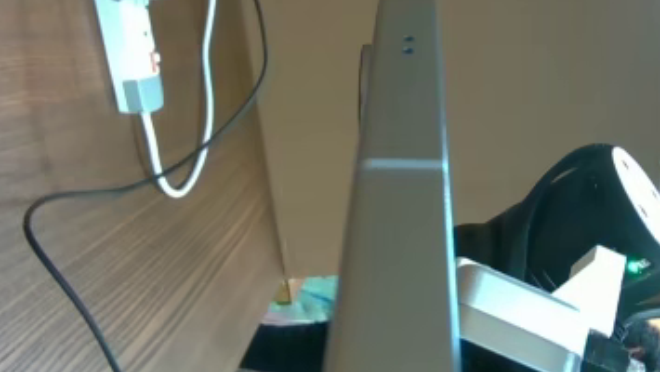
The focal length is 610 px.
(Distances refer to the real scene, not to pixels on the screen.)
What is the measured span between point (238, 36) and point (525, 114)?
1.497ft

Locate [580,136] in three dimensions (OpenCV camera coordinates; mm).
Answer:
(401, -79, 925)

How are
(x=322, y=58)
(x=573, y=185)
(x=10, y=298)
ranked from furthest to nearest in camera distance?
(x=322, y=58), (x=10, y=298), (x=573, y=185)

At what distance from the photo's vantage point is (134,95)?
0.58 m

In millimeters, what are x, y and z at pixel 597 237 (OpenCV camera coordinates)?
(111, 21, 237)

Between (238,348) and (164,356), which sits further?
(238,348)

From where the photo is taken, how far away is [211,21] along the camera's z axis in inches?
32.04

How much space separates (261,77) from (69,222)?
0.53m

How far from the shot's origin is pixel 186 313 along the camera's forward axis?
69.3 cm

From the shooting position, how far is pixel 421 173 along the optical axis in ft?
0.29

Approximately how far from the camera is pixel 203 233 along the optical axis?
0.76 metres

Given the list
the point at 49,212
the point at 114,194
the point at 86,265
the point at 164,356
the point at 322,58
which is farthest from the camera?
the point at 322,58

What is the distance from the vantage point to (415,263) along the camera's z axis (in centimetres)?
7.6

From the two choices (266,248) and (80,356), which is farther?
(266,248)

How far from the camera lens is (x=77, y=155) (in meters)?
0.51

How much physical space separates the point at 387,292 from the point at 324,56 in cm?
91.0

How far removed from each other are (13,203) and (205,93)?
1.247ft

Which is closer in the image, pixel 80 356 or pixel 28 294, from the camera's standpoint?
pixel 28 294

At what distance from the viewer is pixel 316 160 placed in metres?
1.02

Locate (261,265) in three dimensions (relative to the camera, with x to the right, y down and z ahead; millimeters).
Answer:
(-105, 125, 970)

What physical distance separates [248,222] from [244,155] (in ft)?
0.33

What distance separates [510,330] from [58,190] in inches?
16.29

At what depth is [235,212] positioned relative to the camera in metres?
0.87
